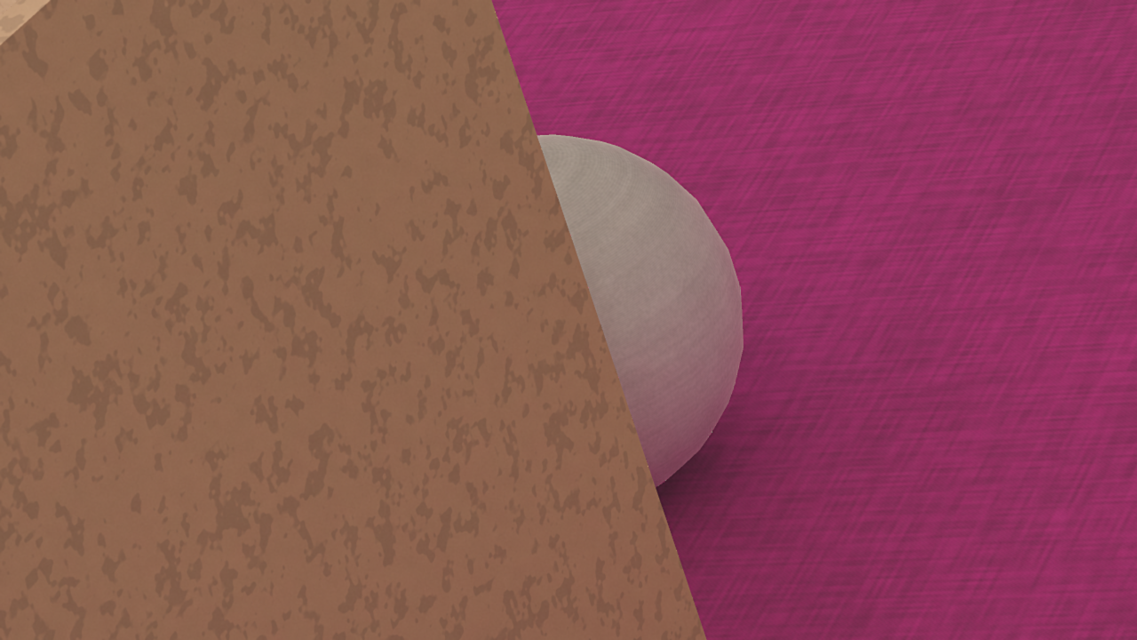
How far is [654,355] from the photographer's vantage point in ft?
2.719

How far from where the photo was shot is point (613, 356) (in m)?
0.826

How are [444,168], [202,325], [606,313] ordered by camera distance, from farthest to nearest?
1. [606,313]
2. [444,168]
3. [202,325]

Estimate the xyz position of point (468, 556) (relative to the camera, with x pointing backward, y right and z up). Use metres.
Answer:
(-0.632, -0.013, -0.032)

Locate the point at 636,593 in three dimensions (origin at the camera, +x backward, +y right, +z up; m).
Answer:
(-0.666, 0.010, -0.038)

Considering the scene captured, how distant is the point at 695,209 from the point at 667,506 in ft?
0.181

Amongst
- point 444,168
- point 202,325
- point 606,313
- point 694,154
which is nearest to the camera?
point 202,325

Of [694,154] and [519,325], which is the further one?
[694,154]

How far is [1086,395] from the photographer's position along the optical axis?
0.851 metres

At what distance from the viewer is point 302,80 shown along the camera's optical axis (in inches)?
23.60

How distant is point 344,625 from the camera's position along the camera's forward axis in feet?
1.995

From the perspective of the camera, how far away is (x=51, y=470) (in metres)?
0.559

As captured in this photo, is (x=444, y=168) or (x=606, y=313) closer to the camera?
(x=444, y=168)

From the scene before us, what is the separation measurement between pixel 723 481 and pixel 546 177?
224mm

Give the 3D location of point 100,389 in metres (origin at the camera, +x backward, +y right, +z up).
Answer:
(-0.566, -0.056, -0.008)

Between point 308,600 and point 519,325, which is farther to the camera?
point 519,325

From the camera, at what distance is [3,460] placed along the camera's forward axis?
0.551 m

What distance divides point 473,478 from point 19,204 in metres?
0.100

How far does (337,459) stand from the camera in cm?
60.7

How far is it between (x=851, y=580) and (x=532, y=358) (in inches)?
7.41

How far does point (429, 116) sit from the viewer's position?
0.623m

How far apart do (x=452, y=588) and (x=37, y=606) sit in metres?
0.086

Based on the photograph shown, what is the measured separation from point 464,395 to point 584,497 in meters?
0.033
